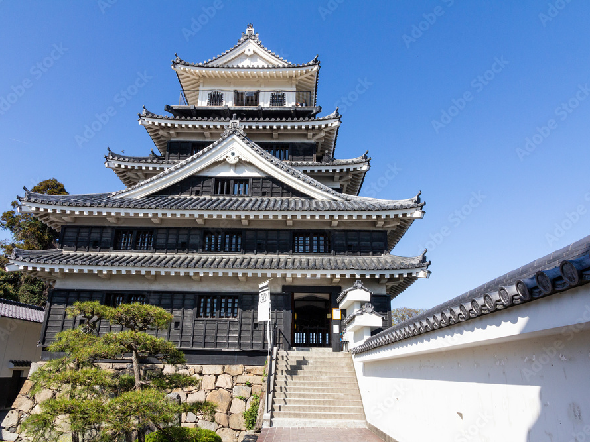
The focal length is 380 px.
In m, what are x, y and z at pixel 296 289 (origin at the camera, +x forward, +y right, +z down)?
(14.22, 0.05, 2.55)

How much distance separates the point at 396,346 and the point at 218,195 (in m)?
11.1

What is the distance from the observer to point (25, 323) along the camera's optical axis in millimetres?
17586

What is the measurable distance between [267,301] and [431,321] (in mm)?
7143

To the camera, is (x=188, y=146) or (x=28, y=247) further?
(x=28, y=247)

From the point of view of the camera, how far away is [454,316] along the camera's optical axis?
482 centimetres

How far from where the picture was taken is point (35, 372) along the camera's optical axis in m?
8.93

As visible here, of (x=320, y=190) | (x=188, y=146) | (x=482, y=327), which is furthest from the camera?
(x=188, y=146)

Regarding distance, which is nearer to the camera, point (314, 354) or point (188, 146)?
point (314, 354)

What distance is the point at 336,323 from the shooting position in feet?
45.9

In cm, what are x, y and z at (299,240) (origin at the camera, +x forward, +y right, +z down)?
(1534, 18, 79)

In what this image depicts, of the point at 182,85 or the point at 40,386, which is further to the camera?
the point at 182,85

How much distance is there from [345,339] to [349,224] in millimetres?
4390

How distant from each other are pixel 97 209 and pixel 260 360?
27.2 feet

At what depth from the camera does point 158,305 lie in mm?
13888

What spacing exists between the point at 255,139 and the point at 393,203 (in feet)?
28.1

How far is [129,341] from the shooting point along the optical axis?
27.5 feet

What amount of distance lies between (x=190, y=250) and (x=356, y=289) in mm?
7047

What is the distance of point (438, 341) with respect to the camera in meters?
5.62

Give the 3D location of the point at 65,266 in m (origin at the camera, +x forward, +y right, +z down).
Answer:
(13.34, -8.06, 1.61)

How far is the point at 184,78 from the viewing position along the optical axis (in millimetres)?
22243

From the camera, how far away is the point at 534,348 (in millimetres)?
4114

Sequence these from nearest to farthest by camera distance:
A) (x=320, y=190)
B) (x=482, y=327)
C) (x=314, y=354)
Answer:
1. (x=482, y=327)
2. (x=314, y=354)
3. (x=320, y=190)
